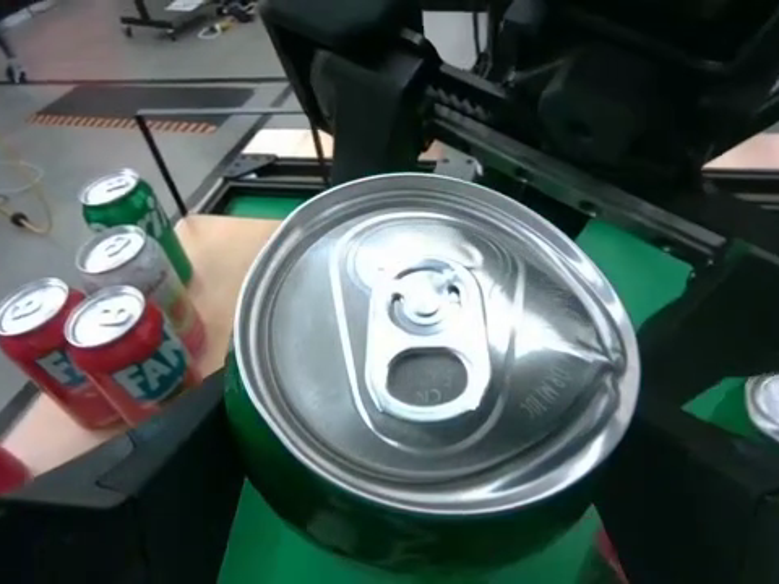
<question>How far to the left or right of where the gripper is pointing is the red Fanta can seen at x=129, y=354 in centimetres? A rough figure will do. Just the number. Count right as positive.</question>
<answer>-16</answer>
<question>Robot self-check: advance 70 centimetres in gripper direction; still short of the green can seen at x=119, y=197? Write 1 for yes and 0 for no.</question>
<answer>0</answer>
<question>Quick one: lateral offset from the jaws to the green can seen at x=119, y=197 in centimetres? A rough figure will do. Just the number. Count right as positive.</question>
<answer>-22</answer>
<question>In the direction the gripper is pointing, how far off is the red Fanta can seen at x=129, y=354 in centimetres? A rough figure will do. Just the number.</question>
<answer>21</answer>
